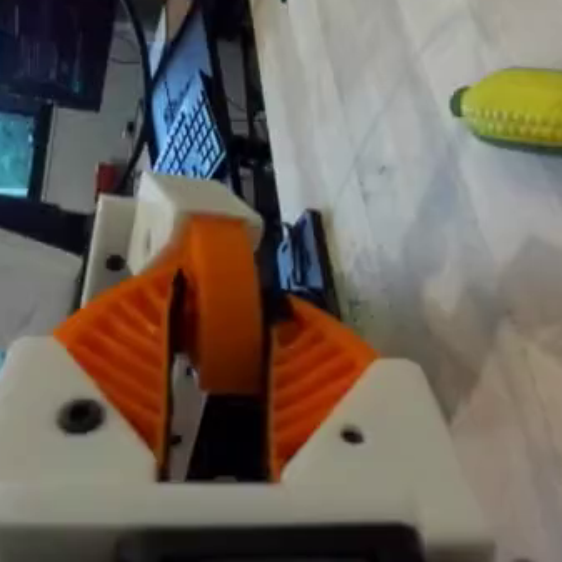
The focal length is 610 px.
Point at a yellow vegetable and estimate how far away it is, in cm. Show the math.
Position in the image: (549, 110)
Opposite edges: (543, 153), (551, 70)
Apparent size = sqrt((551 - 543)**2 + (153 - 70)**2) = 83 px
True size ~ 3.4 cm
Depth = focal length * true size / apparent size = 610 * 3.4 / 83 = 25.0 cm
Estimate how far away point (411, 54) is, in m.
0.40
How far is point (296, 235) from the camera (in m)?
0.52
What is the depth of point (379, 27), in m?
0.44
